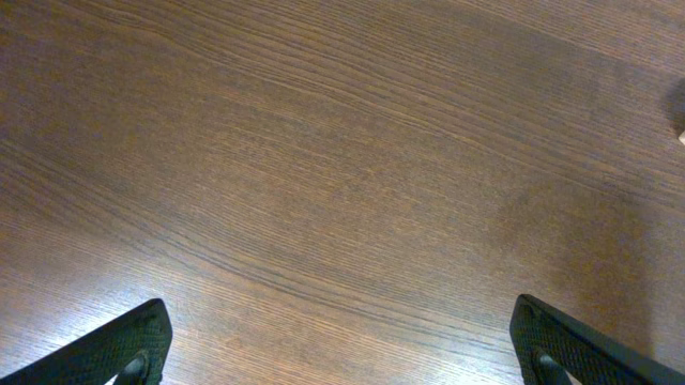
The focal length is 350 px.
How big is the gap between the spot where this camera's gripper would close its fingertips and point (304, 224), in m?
0.195

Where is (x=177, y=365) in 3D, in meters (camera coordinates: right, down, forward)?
(-0.144, 0.148, 0.297)

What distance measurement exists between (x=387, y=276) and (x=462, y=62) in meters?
0.184

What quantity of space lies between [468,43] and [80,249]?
0.365 metres

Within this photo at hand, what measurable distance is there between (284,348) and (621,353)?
273mm

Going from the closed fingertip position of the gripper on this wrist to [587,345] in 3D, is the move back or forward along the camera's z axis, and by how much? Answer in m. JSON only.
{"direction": "back", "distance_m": 0.028}

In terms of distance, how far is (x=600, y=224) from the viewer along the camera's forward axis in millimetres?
284

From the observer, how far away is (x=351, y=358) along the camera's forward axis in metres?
0.294

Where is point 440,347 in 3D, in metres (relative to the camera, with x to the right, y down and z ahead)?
(0.082, 0.130, 0.293)

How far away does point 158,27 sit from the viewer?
28.1 centimetres

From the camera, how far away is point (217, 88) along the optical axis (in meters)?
0.283

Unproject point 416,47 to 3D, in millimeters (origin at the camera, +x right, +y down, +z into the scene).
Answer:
(59, -117, 278)

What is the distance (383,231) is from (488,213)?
0.087 m

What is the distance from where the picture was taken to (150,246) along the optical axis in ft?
0.956

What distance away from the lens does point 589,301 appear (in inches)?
11.34

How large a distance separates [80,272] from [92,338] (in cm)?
28.6

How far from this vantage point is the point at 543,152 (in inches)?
11.06

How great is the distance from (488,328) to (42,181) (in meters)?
0.396

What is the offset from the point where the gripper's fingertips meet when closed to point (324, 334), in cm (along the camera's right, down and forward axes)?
(-1.5, 8.6, 19.8)

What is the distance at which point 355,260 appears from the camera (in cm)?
28.9

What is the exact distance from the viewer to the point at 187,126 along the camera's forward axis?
285 mm

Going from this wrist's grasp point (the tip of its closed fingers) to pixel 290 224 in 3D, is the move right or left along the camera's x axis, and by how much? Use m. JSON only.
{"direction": "left", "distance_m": 0.043}
